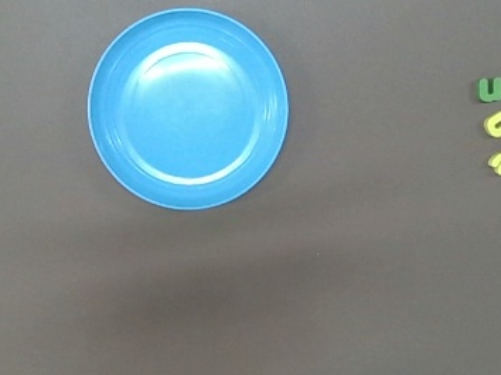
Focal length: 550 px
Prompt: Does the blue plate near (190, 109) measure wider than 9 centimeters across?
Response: Yes.

